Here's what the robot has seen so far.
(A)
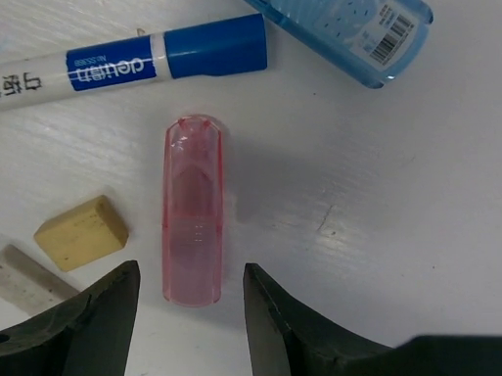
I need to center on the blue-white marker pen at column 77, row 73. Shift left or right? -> It's left for the blue-white marker pen at column 77, row 73.
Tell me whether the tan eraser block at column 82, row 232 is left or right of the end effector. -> I'm going with left.
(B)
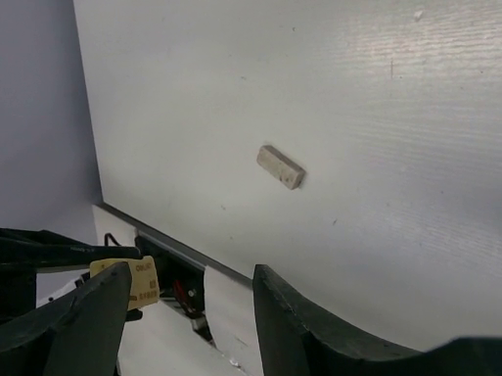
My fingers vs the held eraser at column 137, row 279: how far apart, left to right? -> About 2.2 centimeters to the left.
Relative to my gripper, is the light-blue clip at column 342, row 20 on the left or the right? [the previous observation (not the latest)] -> Confirmed: right.
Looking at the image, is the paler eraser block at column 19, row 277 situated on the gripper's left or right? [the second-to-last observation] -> Left.
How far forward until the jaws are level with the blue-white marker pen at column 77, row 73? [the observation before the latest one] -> Looks like 3.2 centimeters.
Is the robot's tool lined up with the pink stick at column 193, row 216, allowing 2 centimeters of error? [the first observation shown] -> Yes.
